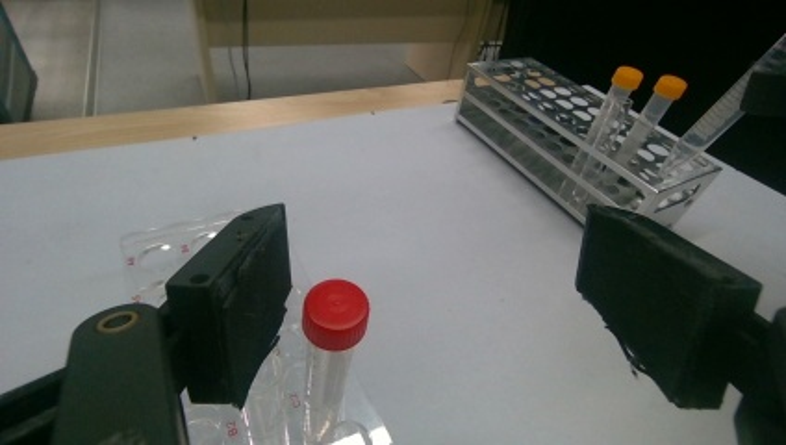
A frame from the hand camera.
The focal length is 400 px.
Toward which side of the image, left or right, must the orange cap near (670, 88) move to be horizontally centred?
left

Is the orange cap near (670, 88) to the left or right of the red cap near (336, 301) in the image?
right

If the red cap near (336, 301) is the reference, is the orange cap near (670, 88) farther from the camera or closer?
farther

